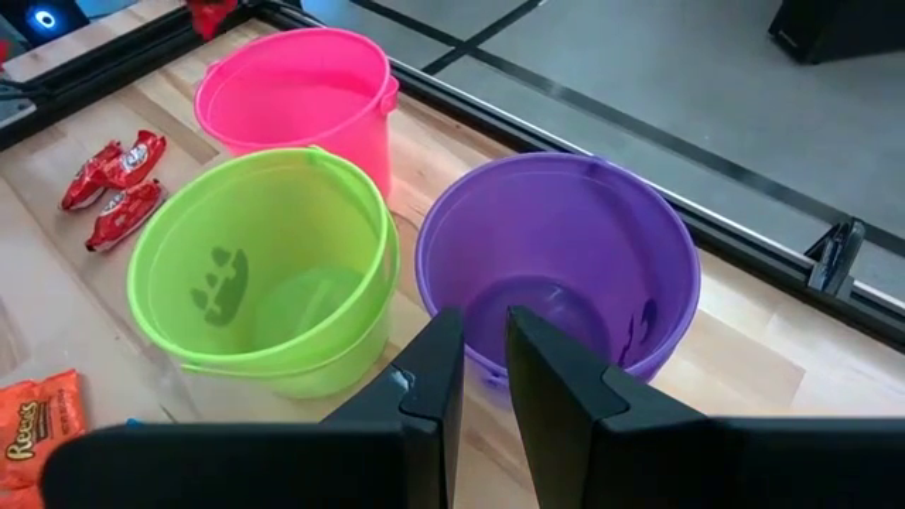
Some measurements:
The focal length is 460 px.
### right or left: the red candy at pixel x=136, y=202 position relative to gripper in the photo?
left

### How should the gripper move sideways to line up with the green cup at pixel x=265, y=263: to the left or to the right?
left

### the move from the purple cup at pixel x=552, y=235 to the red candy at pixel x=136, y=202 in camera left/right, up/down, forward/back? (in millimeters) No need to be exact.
362 left / 33 up / 92 forward

